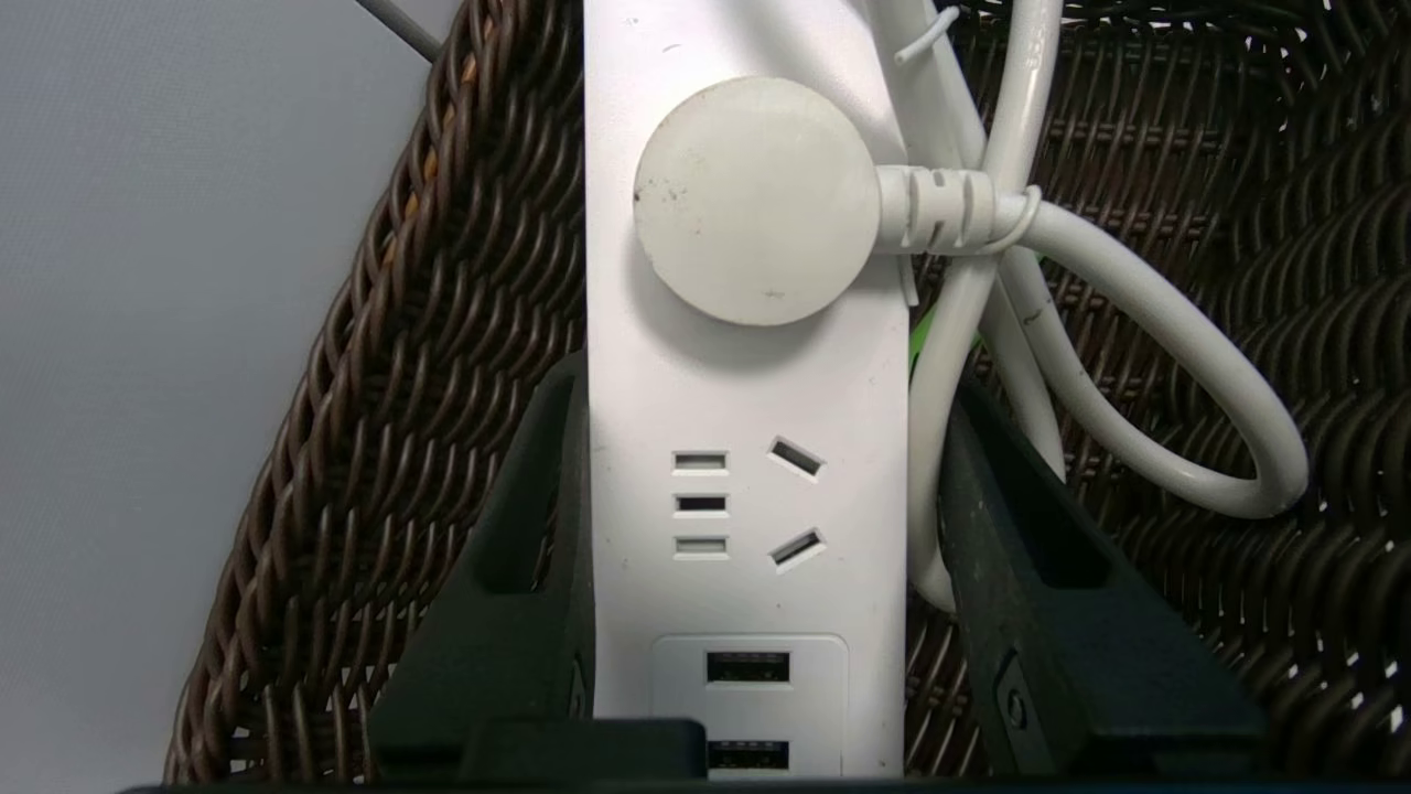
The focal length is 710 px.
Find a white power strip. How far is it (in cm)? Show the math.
Location: (746, 417)
Endpoints: (590, 389), (906, 386)
Span in pixels = √((906 - 590)² + (389 - 386)²) = 316 px
True span ≈ 5.1 cm
Depth = focal length · true span / span in pixels = 710 · 5.1 / 316 = 11.5 cm
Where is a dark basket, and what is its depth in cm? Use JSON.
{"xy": [1227, 150], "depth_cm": 17.5}
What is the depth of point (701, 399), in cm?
11.4
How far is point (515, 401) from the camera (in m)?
0.176
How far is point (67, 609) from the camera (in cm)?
12.9
